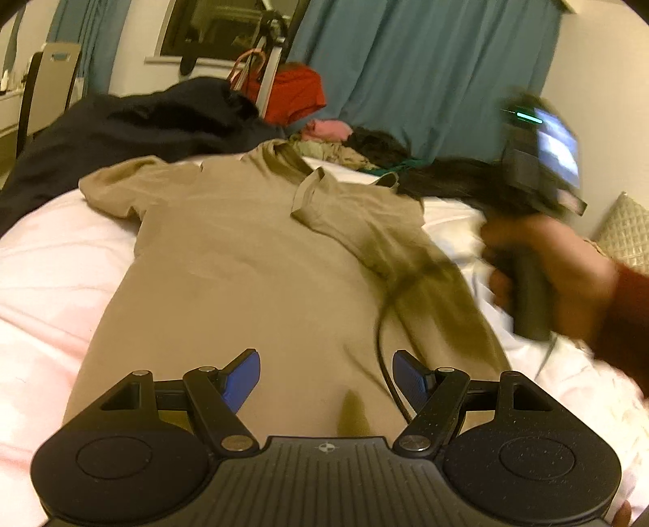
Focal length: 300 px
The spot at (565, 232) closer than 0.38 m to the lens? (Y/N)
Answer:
Y.
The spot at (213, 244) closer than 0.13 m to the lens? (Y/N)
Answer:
N.
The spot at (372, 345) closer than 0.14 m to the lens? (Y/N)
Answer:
N.
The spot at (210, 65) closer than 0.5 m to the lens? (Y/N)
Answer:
N.
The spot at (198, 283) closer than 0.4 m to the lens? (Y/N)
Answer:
Y.
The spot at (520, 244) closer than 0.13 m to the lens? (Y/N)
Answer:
N.
